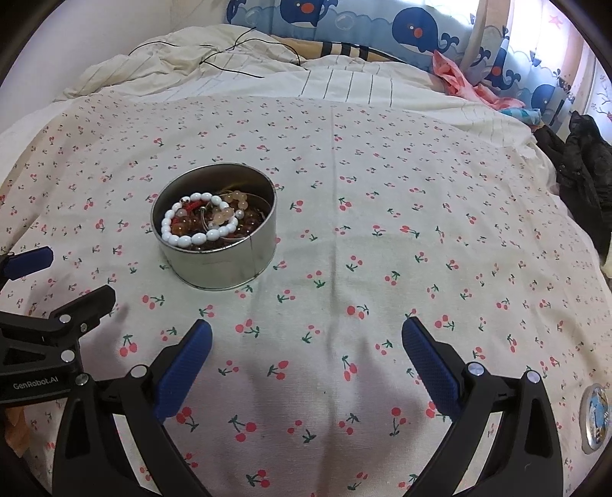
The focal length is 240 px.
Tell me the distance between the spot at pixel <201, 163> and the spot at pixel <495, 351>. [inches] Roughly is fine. About 14 inches.
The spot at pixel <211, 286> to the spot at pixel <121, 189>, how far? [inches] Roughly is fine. About 7 inches.
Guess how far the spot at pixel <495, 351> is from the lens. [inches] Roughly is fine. About 5 inches.
